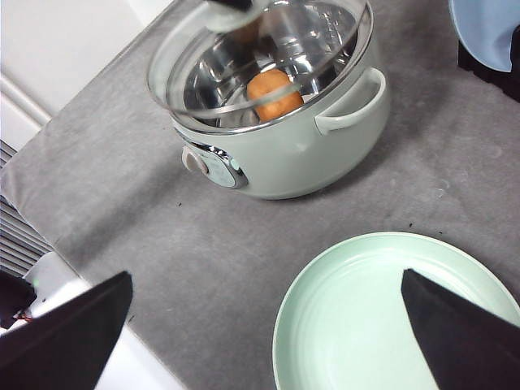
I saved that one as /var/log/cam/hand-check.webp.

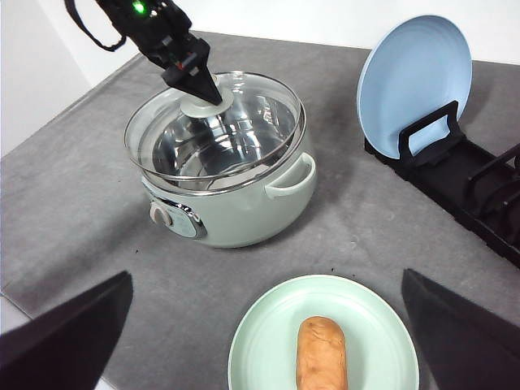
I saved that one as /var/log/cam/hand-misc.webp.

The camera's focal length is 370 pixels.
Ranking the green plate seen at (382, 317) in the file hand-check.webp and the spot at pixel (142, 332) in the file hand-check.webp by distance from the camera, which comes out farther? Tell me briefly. The spot at pixel (142, 332) in the file hand-check.webp is the more distant one.
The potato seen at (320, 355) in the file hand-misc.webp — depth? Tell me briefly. Somewhere near 36.6 cm.
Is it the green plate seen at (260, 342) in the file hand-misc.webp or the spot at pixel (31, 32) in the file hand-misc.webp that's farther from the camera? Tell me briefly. The spot at pixel (31, 32) in the file hand-misc.webp sits farther back.
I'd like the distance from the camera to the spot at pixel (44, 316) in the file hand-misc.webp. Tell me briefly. Estimated at 8.1 cm.
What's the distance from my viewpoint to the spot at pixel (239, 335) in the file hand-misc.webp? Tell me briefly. The spot at pixel (239, 335) in the file hand-misc.webp sits about 42.7 cm away.
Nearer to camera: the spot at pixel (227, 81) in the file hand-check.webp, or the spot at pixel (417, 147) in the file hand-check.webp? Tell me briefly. The spot at pixel (417, 147) in the file hand-check.webp is closer.
